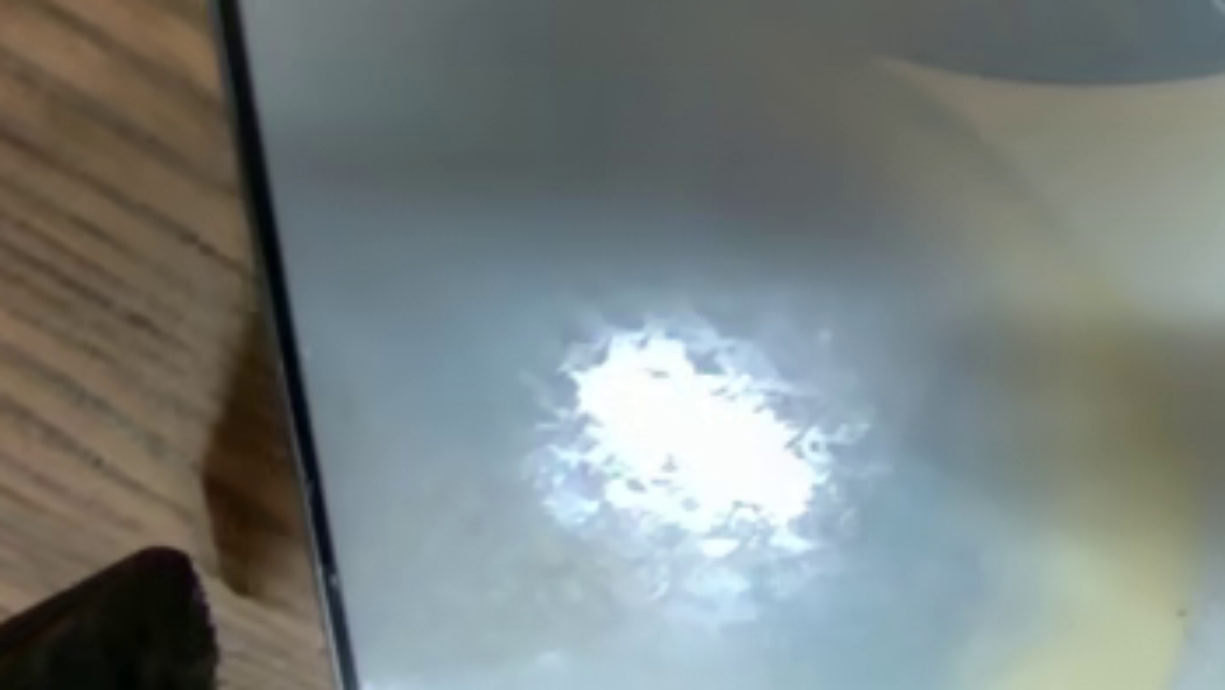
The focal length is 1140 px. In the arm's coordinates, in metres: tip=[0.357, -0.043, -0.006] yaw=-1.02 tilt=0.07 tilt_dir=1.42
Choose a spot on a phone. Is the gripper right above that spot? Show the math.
Phone: at (848, 8)
Where the gripper would land: (744, 618)
Offset right in the image ≈ 0.006 m
Offset up in the image ≈ 0.052 m
Image right, in the arm's axes = (cos(yaw), sin(yaw)) = (cos(-1.02), sin(-1.02)) = (0.523, -0.852)
Image up, in the arm's axes = (-sin(yaw), cos(yaw)) = (0.852, 0.523)
Move = offset right × image right + offset up × image up = 0.006 × (0.523, -0.852) + 0.052 × (0.852, 0.523) = (0.047, 0.022) m
New position = tip + move = (0.357, -0.043) + (0.047, 0.022) = (0.404, -0.021) m
Length of the move = √(0.047² + 0.022²) = 0.052 m
Lined up (within 0.02 m)? 0.052 ≥ 0.02, so no
